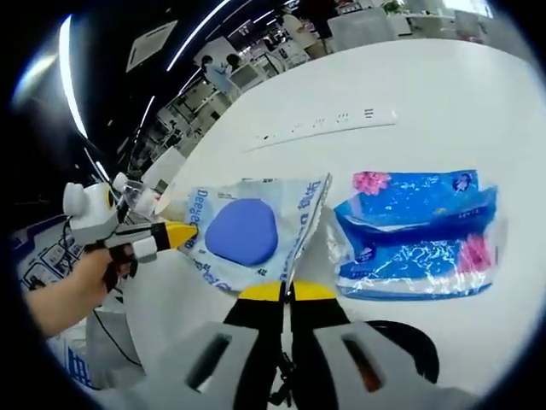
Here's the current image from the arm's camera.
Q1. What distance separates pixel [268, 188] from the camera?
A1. Approximately 185 mm

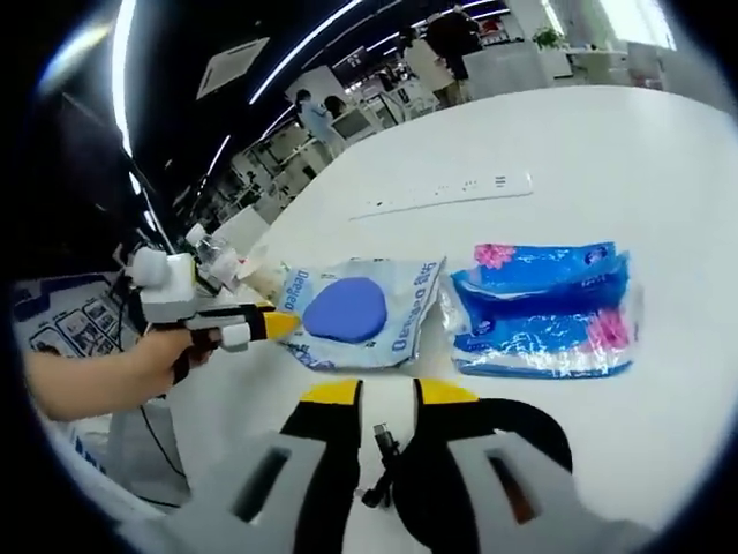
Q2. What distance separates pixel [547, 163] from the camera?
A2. Approximately 242 mm

